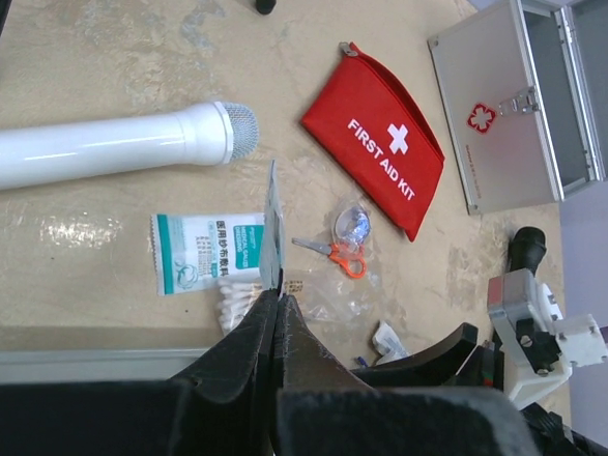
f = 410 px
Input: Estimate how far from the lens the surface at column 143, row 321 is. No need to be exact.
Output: 0.28 meters
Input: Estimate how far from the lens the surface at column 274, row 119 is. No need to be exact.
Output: 0.37 meters
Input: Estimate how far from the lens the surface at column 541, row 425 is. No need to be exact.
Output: 0.24 meters
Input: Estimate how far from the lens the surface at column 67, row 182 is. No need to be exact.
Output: 0.26 meters
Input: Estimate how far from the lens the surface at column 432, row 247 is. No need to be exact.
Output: 0.50 meters
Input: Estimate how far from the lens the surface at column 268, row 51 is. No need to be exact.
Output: 0.38 meters
